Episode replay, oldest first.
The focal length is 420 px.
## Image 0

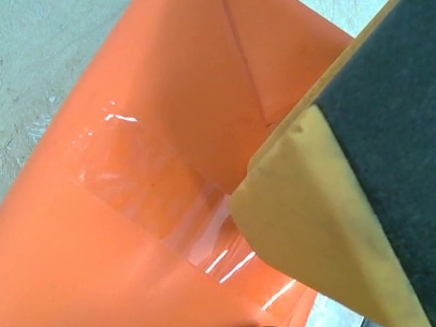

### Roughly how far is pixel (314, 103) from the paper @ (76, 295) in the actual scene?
60mm.

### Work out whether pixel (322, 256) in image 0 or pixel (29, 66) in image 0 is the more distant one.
Pixel (29, 66) in image 0.

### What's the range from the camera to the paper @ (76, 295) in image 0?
82mm.

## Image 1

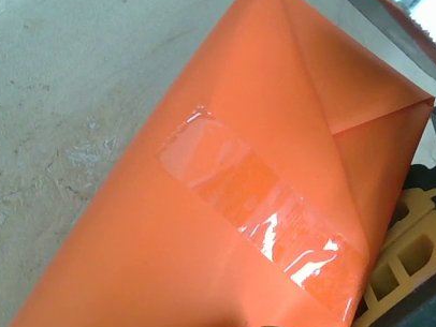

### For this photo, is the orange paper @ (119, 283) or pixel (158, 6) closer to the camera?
The orange paper @ (119, 283).

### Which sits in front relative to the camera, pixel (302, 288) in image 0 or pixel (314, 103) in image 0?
Pixel (314, 103) in image 0.

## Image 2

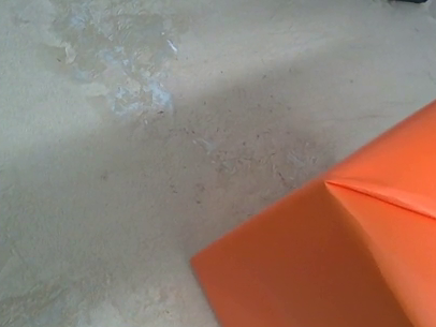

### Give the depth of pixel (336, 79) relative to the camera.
355mm.

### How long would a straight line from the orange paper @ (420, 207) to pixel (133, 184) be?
176mm.

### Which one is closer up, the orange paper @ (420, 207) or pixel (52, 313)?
The orange paper @ (420, 207).

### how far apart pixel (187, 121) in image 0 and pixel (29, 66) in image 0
177mm.

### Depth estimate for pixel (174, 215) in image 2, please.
261mm.

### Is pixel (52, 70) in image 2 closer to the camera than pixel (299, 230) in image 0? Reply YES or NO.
NO.

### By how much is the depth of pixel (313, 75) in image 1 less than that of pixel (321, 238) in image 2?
23mm.

